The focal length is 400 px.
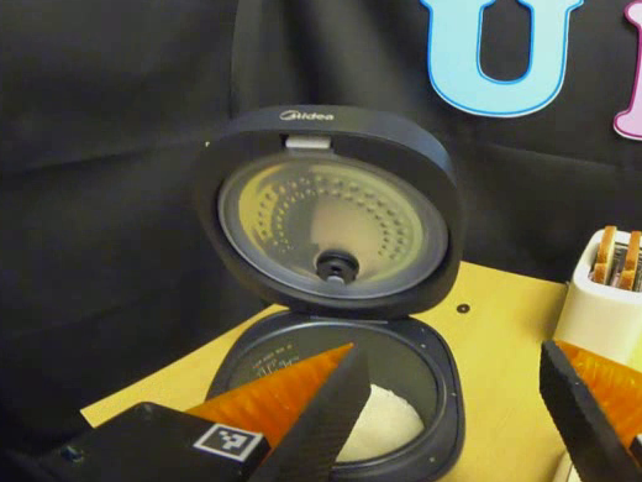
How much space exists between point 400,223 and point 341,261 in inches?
3.10

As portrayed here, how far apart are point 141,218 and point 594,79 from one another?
101.8 cm

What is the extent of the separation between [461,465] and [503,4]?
846 mm

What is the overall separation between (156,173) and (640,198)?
1.043 meters

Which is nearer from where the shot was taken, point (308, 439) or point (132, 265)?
point (308, 439)

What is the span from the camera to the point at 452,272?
34.3 centimetres

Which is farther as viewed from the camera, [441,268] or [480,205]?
[480,205]

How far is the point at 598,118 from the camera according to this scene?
1.777 ft

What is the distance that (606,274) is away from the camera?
0.430 m

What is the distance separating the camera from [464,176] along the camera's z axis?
750 millimetres

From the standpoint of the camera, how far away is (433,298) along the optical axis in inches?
14.97

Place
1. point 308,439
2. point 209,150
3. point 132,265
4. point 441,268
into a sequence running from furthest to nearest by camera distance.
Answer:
point 132,265 > point 441,268 > point 209,150 > point 308,439

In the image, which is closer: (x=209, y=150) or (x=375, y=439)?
(x=209, y=150)

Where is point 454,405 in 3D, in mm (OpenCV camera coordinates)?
(102, 170, 309)

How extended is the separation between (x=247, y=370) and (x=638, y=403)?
1.183 ft

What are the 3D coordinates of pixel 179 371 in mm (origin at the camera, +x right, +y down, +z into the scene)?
(-232, 230, 555)

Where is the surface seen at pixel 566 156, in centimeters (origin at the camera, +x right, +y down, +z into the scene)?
(44.8, -17.0, 60.9)

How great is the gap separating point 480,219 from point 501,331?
0.980 ft

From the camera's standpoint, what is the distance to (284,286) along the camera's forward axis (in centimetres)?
42.2

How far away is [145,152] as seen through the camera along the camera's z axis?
0.842 metres

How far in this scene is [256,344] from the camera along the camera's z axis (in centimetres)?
40.3

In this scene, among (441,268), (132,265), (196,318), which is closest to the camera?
(441,268)

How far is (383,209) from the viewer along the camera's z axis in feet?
1.034
